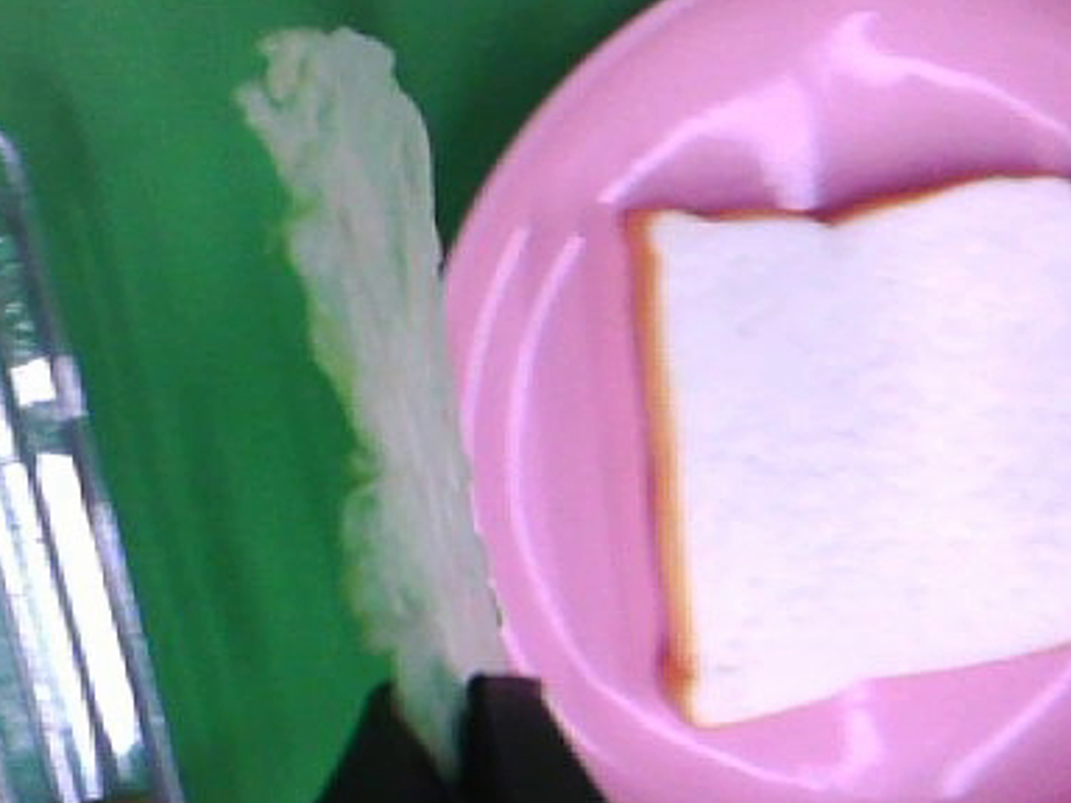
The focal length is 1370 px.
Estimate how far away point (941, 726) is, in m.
0.311
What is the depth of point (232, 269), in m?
0.282
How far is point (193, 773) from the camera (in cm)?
29.3
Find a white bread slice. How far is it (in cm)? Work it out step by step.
Location: (958, 419)
Endpoints: (931, 189), (978, 661)
Apparent size = sqrt((978 - 931)^2 + (661 - 189)^2) = 474 px
Actual size: about 9.8 cm
Distance from the camera = focal length * actual size / apparent size = 1370 * 9.8 / 474 = 28.3 cm
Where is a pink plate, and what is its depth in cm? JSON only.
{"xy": [863, 59], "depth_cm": 28.8}
